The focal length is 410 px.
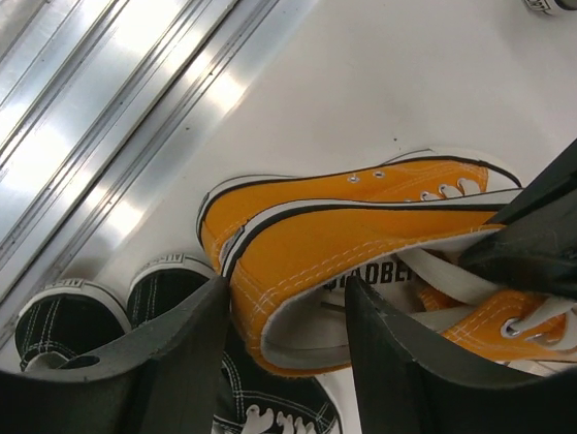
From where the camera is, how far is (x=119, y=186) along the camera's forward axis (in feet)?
0.860

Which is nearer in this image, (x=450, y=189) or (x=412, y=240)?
(x=412, y=240)

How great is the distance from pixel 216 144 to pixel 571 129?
0.311 meters

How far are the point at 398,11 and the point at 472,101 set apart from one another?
93 millimetres

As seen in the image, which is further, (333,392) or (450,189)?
(333,392)

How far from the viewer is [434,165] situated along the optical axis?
282 mm

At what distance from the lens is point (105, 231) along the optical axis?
0.269 metres

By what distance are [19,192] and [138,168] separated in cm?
7.0

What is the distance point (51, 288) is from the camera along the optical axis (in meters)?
0.255

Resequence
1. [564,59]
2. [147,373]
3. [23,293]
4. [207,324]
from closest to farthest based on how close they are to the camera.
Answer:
[147,373] < [207,324] < [23,293] < [564,59]

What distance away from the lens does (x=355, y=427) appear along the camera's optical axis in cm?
39.6

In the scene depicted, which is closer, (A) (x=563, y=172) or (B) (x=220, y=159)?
(A) (x=563, y=172)

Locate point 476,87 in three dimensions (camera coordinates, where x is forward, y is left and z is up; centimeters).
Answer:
(31.1, -14.5, 10.0)

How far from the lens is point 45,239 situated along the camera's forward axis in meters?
0.257

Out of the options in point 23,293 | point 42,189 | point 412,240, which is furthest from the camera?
point 23,293

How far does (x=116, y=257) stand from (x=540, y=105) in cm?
35.4

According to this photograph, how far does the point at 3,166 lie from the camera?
9.32 inches

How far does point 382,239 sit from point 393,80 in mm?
194

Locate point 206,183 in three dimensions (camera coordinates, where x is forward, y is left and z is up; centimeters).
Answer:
(27.6, 5.5, 2.2)

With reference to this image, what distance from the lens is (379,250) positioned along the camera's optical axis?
128mm

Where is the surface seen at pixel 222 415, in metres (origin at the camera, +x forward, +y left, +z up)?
(0.249, 0.041, -0.125)

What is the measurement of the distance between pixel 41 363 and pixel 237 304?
0.143 meters

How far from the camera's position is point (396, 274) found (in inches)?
6.40
